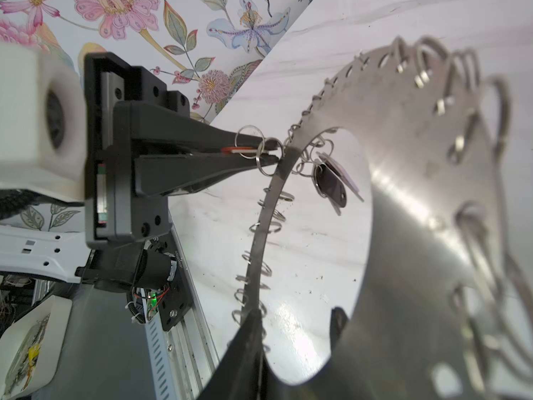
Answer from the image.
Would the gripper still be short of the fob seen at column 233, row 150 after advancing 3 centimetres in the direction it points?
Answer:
Yes
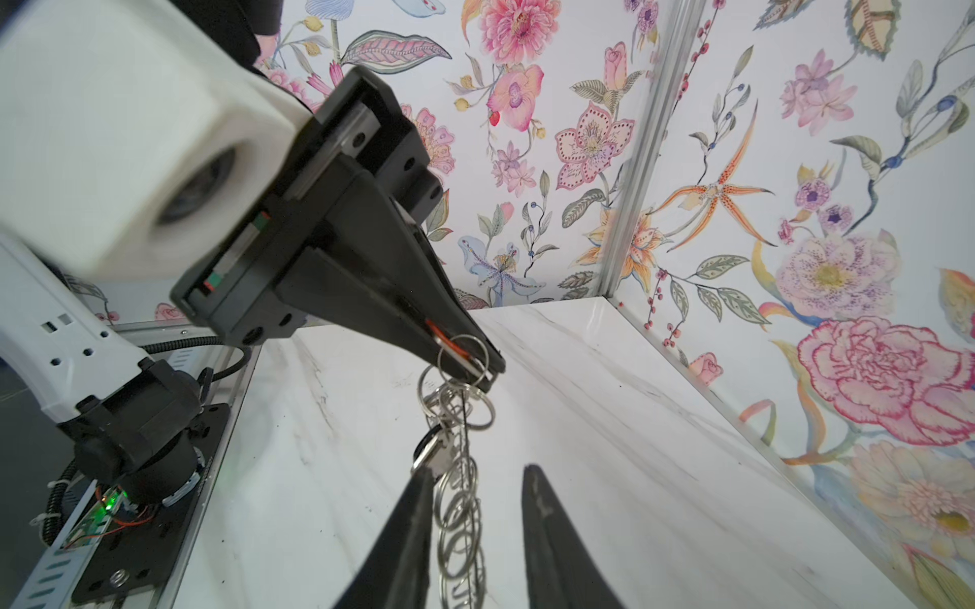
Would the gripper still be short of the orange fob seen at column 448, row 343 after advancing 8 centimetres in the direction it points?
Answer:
No
